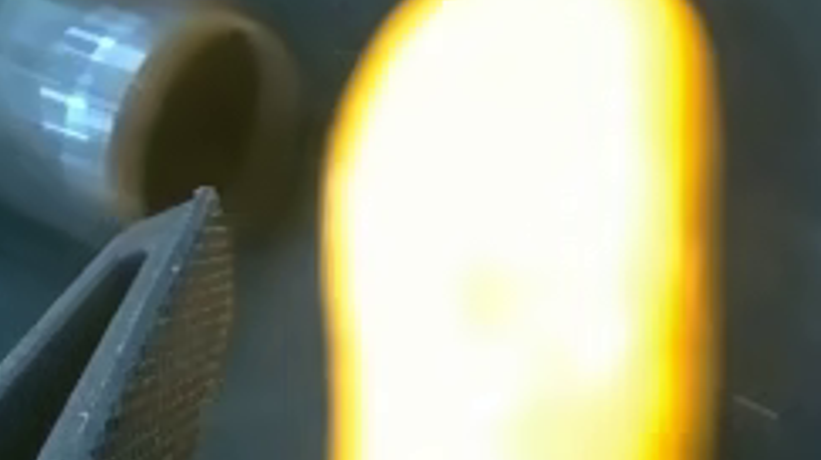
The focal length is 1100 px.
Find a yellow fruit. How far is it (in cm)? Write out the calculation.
Position in the image: (525, 130)
Endpoints: (329, 331), (714, 331)
Span in the image = 714 − 329 = 385 px
Physical span ≈ 5.9 cm
Distance = focal length × physical span / span in the image = 1100 × 5.9 / 385 = 16.9 cm
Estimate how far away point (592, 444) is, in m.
0.16
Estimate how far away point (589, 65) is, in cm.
16.2
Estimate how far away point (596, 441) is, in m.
0.16
